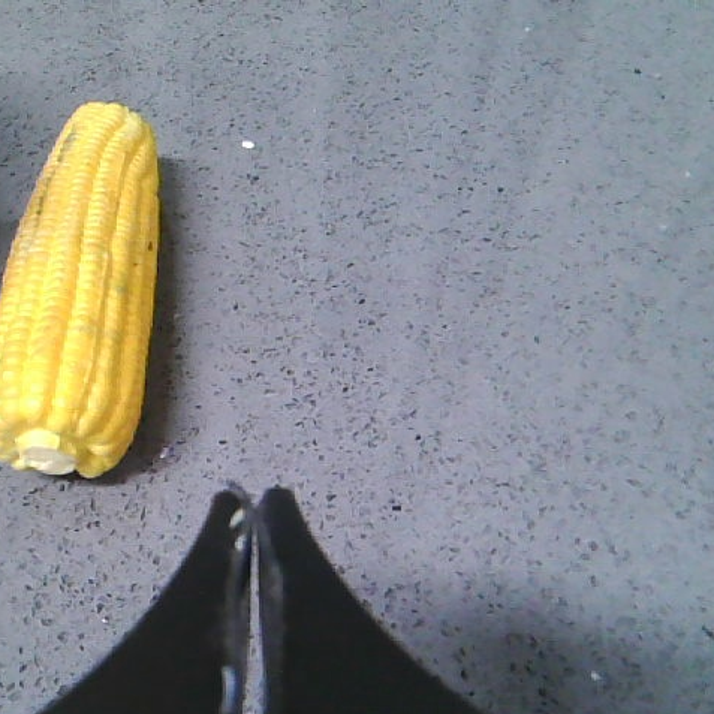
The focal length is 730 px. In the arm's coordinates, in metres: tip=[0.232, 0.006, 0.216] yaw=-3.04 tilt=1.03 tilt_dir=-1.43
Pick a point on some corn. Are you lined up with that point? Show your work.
Corn: at (59, 392)
Where the gripper would land, going straight down: (284, 702)
Offset right in the image ≈ -0.058 m
Offset up in the image ≈ 0.072 m
Image right, in the arm's axes = (cos(yaw), sin(yaw)) = (cos(-3.04), sin(-3.04)) = (-0.995, -0.101)
Image up, in the arm's axes = (-sin(yaw), cos(yaw)) = (0.101, -0.995)
Move = offset right × image right + offset up × image up = -0.058 × (-0.995, -0.101) + 0.072 × (0.101, -0.995) = (0.065, -0.066) m
Target = tip + move = (0.232, 0.006) + (0.065, -0.066) = (0.297, -0.060) m
Distance to move = √(0.065² + (-0.066)²) = 0.093 m
Lined up (within 0.02 m)? 0.093 ≥ 0.02, so no
